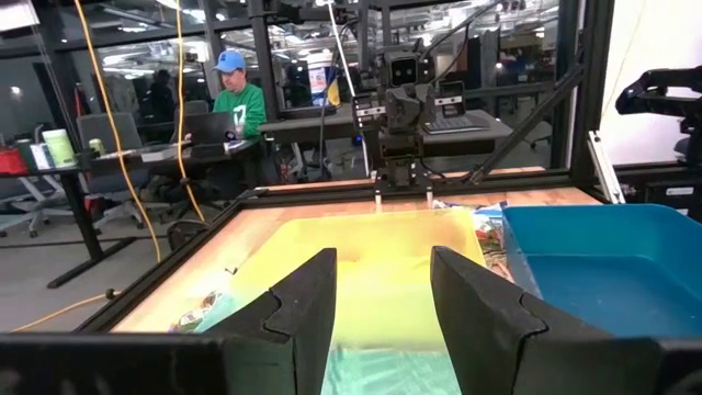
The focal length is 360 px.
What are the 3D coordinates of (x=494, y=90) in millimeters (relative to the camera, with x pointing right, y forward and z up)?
(1273, 3213, 1007)

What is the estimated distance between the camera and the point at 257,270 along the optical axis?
39.5 centimetres

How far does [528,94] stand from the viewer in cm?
319.1

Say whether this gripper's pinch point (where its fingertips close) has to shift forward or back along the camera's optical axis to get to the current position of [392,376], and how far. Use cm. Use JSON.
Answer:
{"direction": "forward", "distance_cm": 19.2}

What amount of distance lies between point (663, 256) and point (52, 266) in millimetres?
3251

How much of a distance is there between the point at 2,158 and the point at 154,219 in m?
1.250

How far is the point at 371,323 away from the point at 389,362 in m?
0.037

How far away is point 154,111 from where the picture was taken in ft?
10.678

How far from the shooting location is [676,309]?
1.131ft

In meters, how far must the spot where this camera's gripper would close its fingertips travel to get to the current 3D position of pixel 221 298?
0.277

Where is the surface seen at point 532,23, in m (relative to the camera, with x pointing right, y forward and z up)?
(1.536, 3.028, 1.530)

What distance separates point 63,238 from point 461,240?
11.847ft

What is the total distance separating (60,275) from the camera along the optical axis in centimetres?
227.4

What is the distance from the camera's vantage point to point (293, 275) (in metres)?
0.082

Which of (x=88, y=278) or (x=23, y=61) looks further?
(x=23, y=61)

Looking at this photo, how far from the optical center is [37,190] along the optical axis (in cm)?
297.4

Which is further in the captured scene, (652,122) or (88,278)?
(88,278)

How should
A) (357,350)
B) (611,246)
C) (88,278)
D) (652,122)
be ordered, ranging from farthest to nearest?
(88,278)
(652,122)
(611,246)
(357,350)

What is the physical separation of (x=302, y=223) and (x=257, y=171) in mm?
1720

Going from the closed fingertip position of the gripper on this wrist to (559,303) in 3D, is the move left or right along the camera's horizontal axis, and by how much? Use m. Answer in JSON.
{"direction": "right", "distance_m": 0.207}

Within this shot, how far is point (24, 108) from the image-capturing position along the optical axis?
3.118 m

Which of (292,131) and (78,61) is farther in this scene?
(78,61)

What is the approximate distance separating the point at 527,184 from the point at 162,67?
11.297 feet

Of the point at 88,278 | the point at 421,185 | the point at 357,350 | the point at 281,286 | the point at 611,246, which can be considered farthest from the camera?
the point at 88,278

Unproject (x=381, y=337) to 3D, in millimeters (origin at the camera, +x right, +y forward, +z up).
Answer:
(25, 332, -127)

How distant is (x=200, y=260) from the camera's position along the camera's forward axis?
568 mm

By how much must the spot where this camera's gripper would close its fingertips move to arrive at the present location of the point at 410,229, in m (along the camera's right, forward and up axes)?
(0.067, 0.374, -0.020)
